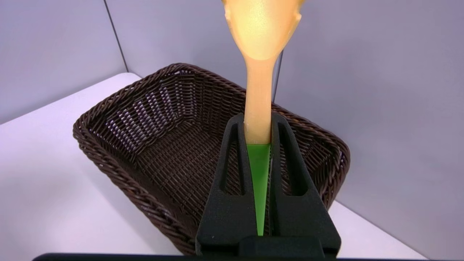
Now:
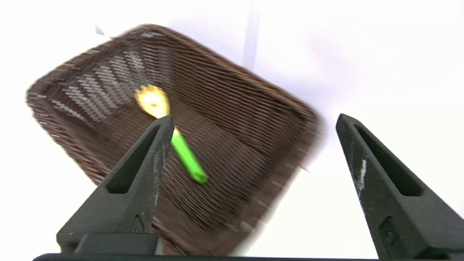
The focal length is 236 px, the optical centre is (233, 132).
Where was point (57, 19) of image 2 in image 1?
[94, 60]
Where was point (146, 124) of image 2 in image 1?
[175, 154]
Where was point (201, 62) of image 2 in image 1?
[228, 96]
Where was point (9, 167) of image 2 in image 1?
[49, 196]
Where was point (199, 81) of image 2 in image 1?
[226, 113]
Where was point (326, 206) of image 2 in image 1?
[356, 235]
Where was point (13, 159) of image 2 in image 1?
[52, 188]
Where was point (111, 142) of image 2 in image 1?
[142, 171]
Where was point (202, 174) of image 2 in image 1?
hidden
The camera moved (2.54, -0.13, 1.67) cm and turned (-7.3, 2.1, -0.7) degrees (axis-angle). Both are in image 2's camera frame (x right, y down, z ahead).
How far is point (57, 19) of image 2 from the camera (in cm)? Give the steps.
Match in image 1: (94, 60)
Lens distortion: small
Corrected for the turn = (94, 60) rotated by (7.3, -2.1, 0.7) degrees = (76, 22)
Shift in x = 76 − 57 = 19 px
Pixels from centre = 76 − 233 = -157 px
Depth = (focal length × move right − pixels from centre × move ahead) ÷ shift = (236 × 2.54 − (-157) × 1.67) ÷ 19 = (599.44 − (-262.19)) ÷ 19 = 861.63 ÷ 19 = 45.3 cm
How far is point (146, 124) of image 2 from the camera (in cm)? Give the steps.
Match in image 1: (175, 154)
Lens distortion: small
Corrected for the turn = (175, 154) rotated by (7.3, -2.1, 0.7) degrees = (166, 123)
Shift in x = 166 − 146 = 20 px
Pixels from centre = 166 − 233 = -67 px
Depth = (focal length × move right − pixels from centre × move ahead) ÷ shift = (236 × 2.54 − (-67) × 1.67) ÷ 20 = (599.44 − (-111.89)) ÷ 20 = 711.33 ÷ 20 = 35.6 cm
